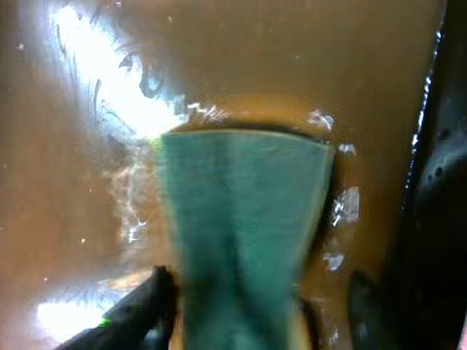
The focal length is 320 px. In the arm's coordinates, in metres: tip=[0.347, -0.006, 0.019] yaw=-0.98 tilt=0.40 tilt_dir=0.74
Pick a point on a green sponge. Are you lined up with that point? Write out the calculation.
Green sponge: at (240, 224)
Going straight down, the gripper lands at: (258, 283)
Offset right in the image ≈ -0.006 m
Offset up in the image ≈ 0.018 m
Image right, in the arm's axes = (cos(yaw), sin(yaw)) = (cos(-0.98), sin(-0.98)) = (0.557, -0.830)
Image up, in the arm's axes = (-sin(yaw), cos(yaw)) = (0.830, 0.557)
Move = offset right * image right + offset up * image up = -0.006 * (0.557, -0.830) + 0.018 * (0.830, 0.557) = (0.012, 0.015) m
Target = tip + move = (0.347, -0.006) + (0.012, 0.015) = (0.359, 0.009) m
Length of the move = sqrt(0.012^2 + 0.015^2) = 0.019 m
Lined up (within 0.02 m)? 0.019 < 0.02, so yes
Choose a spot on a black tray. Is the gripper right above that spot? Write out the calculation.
Black tray: at (455, 146)
Going straight down, the gripper lands at: (258, 283)
Offset right in the image ≈ 0.057 m
Offset up in the image ≈ 0.044 m
Image right, in the arm's axes = (cos(yaw), sin(yaw)) = (cos(-0.98), sin(-0.98)) = (0.557, -0.830)
Image up, in the arm's axes = (-sin(yaw), cos(yaw)) = (0.830, 0.557)
Move = offset right * image right + offset up * image up = 0.057 * (0.557, -0.830) + 0.044 * (0.830, 0.557) = (0.068, -0.023) m
Target = tip + move = (0.347, -0.006) + (0.068, -0.023) = (0.415, -0.029) m
Length of the move = sqrt(0.068^2 + (-0.023)^2) = 0.072 m
Lined up (within 0.02 m)? 0.072 >= 0.02, so no
